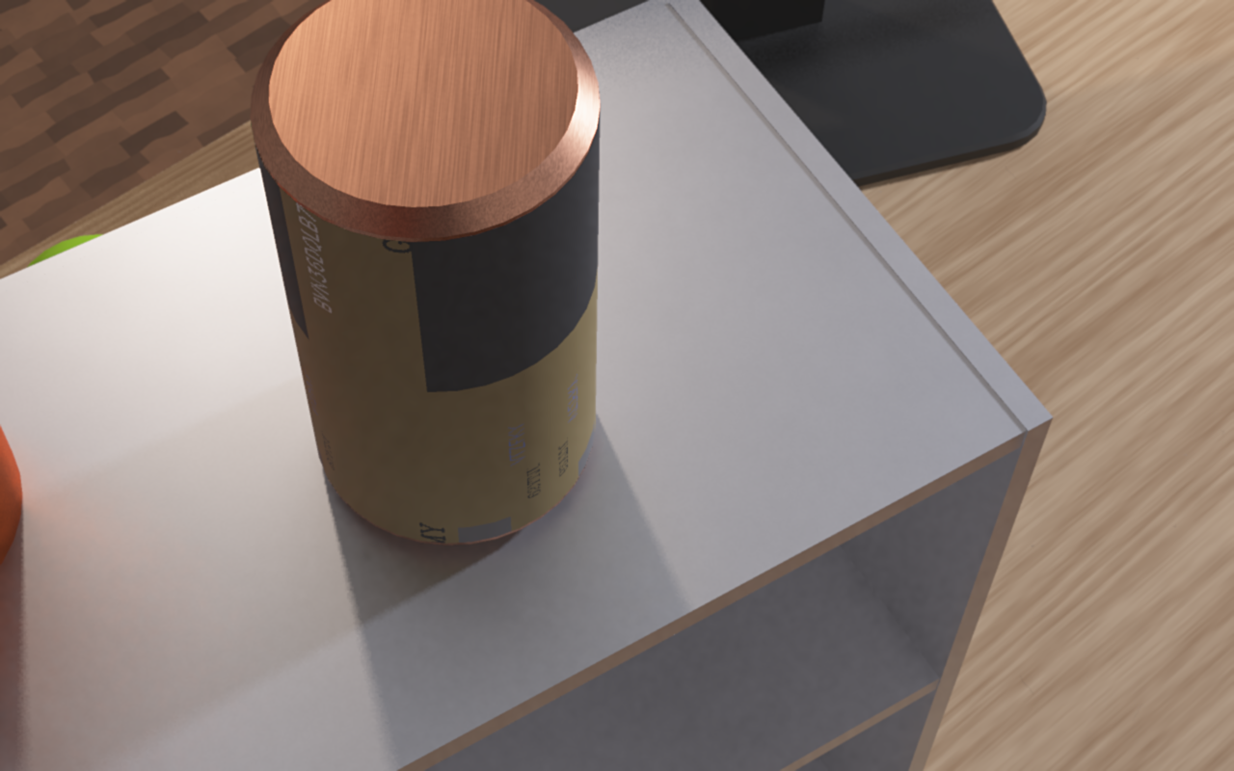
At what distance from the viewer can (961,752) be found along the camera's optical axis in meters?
0.741

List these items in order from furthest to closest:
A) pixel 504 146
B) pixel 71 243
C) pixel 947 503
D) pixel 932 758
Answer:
1. pixel 71 243
2. pixel 932 758
3. pixel 947 503
4. pixel 504 146

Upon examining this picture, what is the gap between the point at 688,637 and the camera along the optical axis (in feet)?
1.980

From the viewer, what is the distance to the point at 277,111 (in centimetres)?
37.3

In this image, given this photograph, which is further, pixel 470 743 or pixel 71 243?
pixel 71 243

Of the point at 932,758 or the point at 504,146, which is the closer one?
the point at 504,146

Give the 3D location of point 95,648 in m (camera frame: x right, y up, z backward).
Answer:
(-0.116, -0.058, -0.446)

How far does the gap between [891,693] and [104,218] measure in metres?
0.442

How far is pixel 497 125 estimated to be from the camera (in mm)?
372

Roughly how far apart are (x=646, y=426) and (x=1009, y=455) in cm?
9.1

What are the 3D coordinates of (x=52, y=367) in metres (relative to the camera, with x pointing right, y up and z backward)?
(-0.137, 0.004, -0.487)

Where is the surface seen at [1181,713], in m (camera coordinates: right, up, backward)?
(0.211, -0.123, -0.751)

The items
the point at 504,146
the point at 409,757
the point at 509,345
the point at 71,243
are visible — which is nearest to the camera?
the point at 504,146

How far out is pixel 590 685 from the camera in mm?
594

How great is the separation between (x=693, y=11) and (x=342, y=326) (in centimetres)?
20.1

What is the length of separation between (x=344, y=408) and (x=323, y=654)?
61 millimetres

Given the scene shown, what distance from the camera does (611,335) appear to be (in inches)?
19.49

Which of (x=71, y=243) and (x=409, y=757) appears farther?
(x=71, y=243)

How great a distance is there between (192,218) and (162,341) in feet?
0.126

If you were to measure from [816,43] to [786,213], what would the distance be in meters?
0.422

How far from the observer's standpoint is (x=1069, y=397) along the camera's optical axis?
828 millimetres

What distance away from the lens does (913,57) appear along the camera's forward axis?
0.918 m

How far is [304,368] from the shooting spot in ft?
1.411
